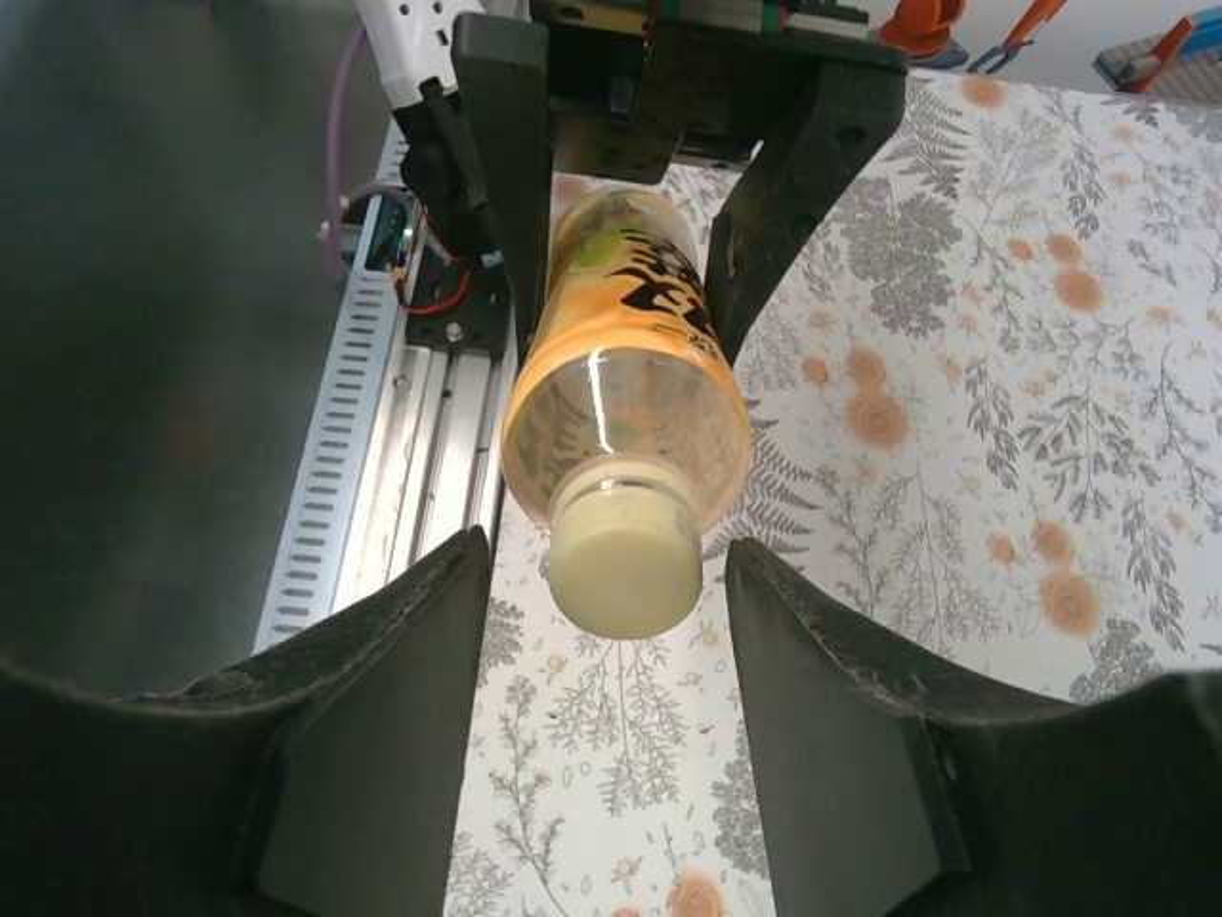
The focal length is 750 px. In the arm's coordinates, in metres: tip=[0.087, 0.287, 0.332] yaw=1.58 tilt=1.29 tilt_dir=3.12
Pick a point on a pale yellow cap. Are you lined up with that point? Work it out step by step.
Pale yellow cap: at (625, 574)
Spot straight below the gripper: (605, 552)
Offset right in the image: about 0.004 m
Offset up in the image: about -0.007 m
Image right, in the arm's axes = (cos(yaw), sin(yaw)) = (cos(1.58), sin(1.58)) = (-0.009, 1.000)
Image up, in the arm's axes = (-sin(yaw), cos(yaw)) = (-1.000, -0.009)
Move = offset right * image right + offset up * image up = 0.004 * (-0.009, 1.000) + (-0.007) * (-1.000, -0.009) = (0.007, 0.004) m
New position = tip + move = (0.087, 0.287) + (0.007, 0.004) = (0.094, 0.291) m
Length of the move = sqrt(0.007^2 + 0.004^2) = 0.008 m
Lined up (within 0.02 m)? 0.008 < 0.02, so yes
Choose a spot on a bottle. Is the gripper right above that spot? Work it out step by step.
Bottle: at (625, 449)
Spot straight below the gripper: (605, 552)
Offset right in the image: about 0.004 m
Offset up in the image: about 0.024 m
Image right, in the arm's axes = (cos(yaw), sin(yaw)) = (cos(1.58), sin(1.58)) = (-0.009, 1.000)
Image up, in the arm's axes = (-sin(yaw), cos(yaw)) = (-1.000, -0.009)
Move = offset right * image right + offset up * image up = 0.004 * (-0.009, 1.000) + 0.024 * (-1.000, -0.009) = (-0.024, 0.004) m
New position = tip + move = (0.087, 0.287) + (-0.024, 0.004) = (0.063, 0.291) m
Length of the move = sqrt((-0.024)^2 + 0.004^2) = 0.024 m
Lined up (within 0.02 m)? 0.024 >= 0.02, so no
